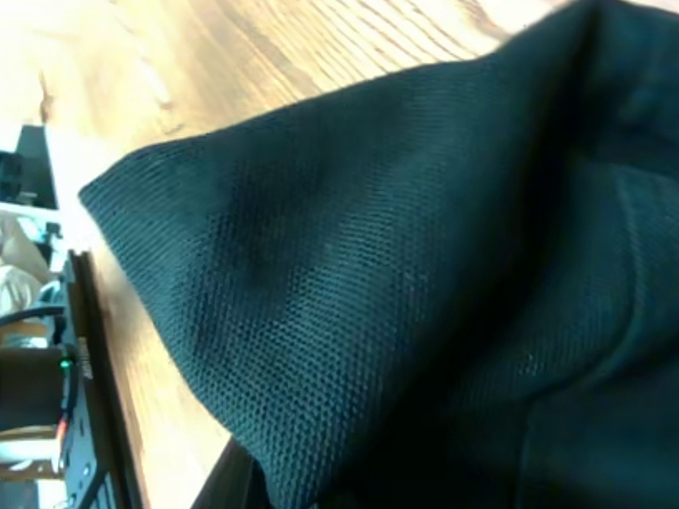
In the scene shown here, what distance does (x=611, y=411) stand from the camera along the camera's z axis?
0.390 feet

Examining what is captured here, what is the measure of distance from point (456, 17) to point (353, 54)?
0.188 feet

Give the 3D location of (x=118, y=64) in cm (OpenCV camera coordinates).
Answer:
(-23.1, -19.9, 53.8)

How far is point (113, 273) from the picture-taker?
457 millimetres

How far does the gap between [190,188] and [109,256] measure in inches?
16.73

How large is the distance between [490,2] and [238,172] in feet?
0.47

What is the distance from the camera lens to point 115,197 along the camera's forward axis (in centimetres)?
9.4

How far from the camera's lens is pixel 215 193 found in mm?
92

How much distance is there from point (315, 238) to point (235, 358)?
0.98 inches

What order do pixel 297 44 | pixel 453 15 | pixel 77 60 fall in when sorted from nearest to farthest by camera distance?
1. pixel 453 15
2. pixel 297 44
3. pixel 77 60

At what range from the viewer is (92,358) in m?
0.43

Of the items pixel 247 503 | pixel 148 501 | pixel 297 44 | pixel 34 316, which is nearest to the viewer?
pixel 247 503

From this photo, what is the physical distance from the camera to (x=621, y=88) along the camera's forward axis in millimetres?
133

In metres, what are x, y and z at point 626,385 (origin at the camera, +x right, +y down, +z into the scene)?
(0.059, 0.027, 0.119)

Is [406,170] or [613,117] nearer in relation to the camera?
[406,170]

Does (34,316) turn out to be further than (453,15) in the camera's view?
Yes

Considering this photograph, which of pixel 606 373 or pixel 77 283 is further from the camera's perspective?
pixel 77 283

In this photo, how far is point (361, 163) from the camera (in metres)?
0.10

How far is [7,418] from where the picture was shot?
0.38m

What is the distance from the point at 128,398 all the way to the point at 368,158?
36.0 cm

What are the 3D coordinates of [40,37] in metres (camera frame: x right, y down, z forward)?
(-0.447, -0.326, 0.754)

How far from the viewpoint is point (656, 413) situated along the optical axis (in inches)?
4.56
